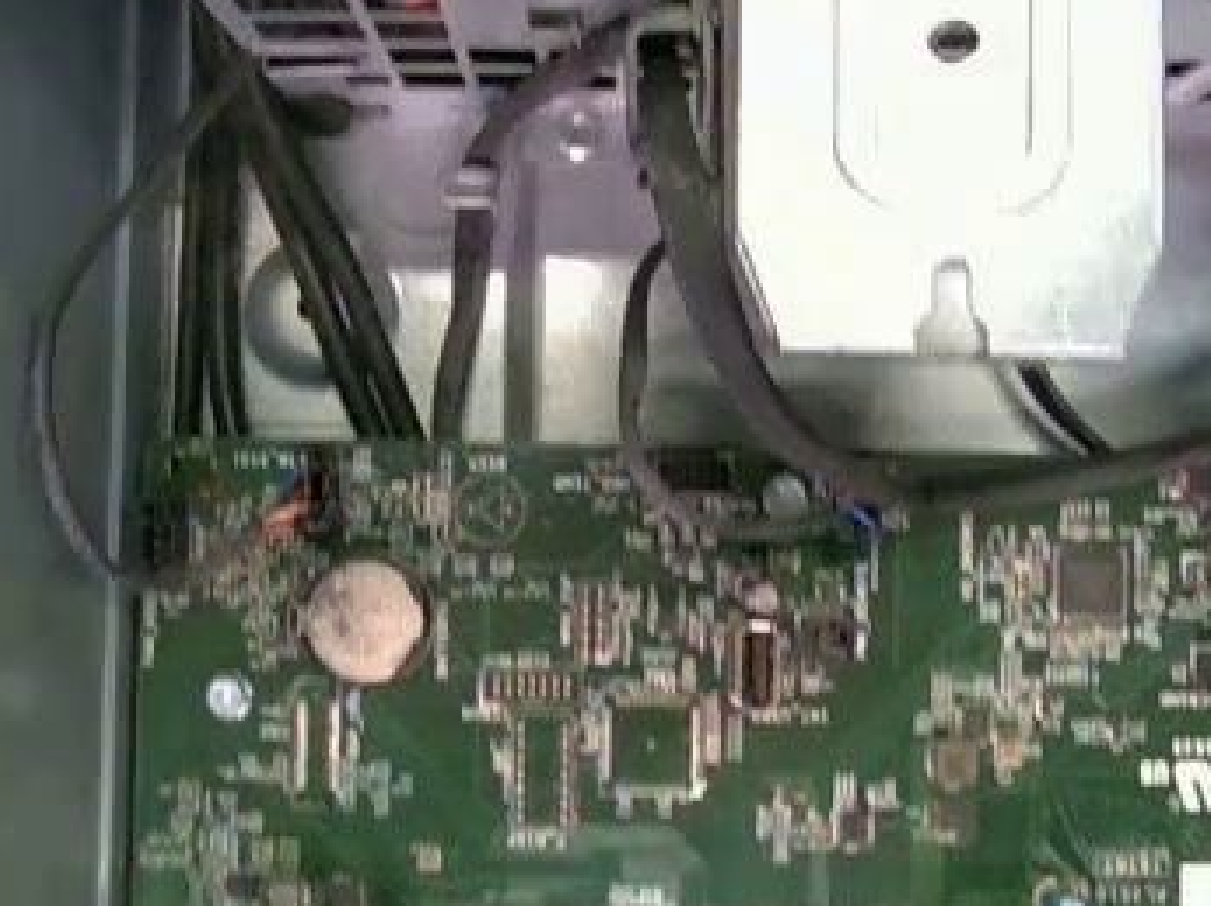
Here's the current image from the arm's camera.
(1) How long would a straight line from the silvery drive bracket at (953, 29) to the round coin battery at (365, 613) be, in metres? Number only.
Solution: 0.132
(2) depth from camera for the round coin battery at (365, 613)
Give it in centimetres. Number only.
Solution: 23.1
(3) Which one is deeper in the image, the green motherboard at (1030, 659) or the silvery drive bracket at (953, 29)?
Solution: green motherboard
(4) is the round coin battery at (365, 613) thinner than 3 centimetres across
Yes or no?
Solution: yes
